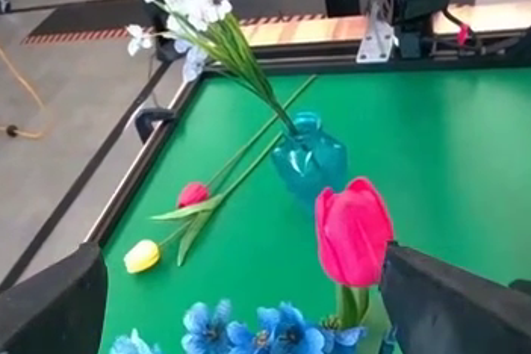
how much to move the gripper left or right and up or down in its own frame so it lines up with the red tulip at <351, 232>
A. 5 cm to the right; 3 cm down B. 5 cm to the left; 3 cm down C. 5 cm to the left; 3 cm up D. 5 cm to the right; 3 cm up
A
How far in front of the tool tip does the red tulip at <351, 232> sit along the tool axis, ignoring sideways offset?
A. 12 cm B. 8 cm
B
